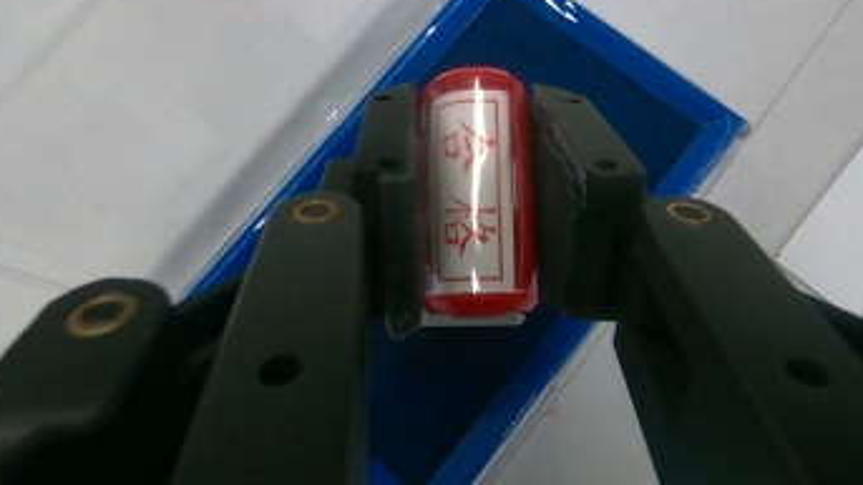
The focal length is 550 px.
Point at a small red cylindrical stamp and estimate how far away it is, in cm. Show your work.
Pixel: (476, 227)
Edge pixels: (470, 68), (482, 314)
Size in pixels = sqrt((482 - 470)**2 + (314 - 68)**2) = 246 px
Real size ~ 4.7 cm
Distance from the camera = focal length * real size / size in pixels = 550 * 4.7 / 246 = 10.5 cm
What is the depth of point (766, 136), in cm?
15.5
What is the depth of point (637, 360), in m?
0.080
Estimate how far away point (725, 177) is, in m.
0.153
